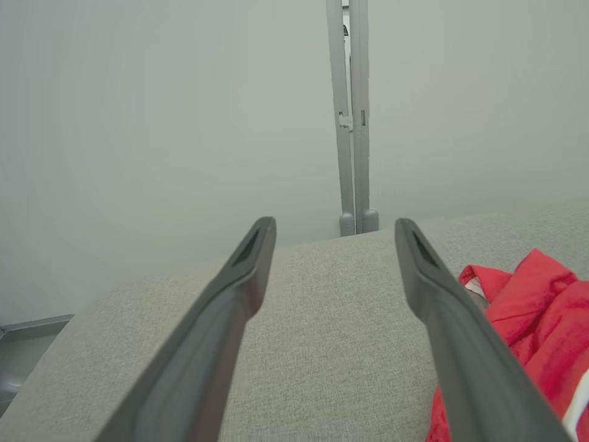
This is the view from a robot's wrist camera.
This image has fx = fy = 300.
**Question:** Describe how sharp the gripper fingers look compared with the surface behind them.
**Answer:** Fingers are blurrier

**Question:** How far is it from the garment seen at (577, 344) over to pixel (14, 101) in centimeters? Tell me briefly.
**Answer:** ~92.4 cm

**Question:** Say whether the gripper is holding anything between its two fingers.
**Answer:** No, nothing

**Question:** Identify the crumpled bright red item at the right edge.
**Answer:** Red cloth, possibly a garment

